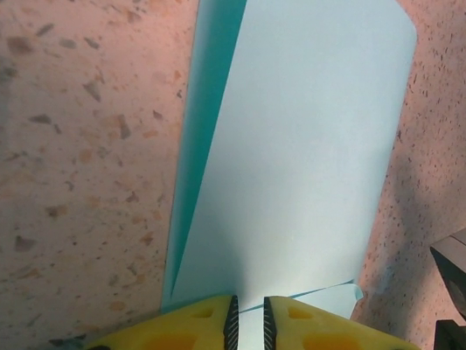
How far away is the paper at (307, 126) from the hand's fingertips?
around 5.7 cm
